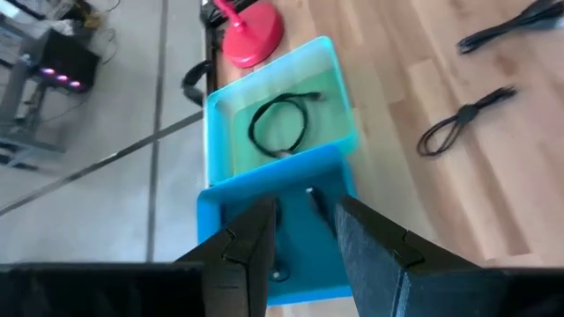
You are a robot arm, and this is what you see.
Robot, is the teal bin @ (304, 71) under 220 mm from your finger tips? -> No.
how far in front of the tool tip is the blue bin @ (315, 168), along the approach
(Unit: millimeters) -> Around 309 mm.
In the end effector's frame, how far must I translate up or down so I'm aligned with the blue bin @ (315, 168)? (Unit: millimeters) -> 103 mm down.
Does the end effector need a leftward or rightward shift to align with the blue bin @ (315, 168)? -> Right.
